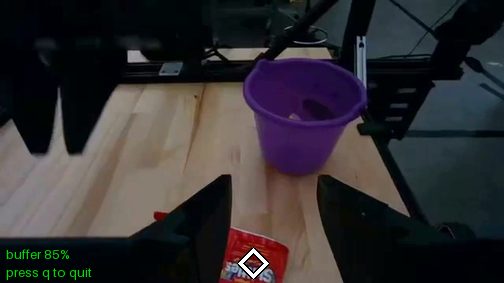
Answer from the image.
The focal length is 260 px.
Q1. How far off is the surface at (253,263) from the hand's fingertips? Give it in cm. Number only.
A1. 22.6

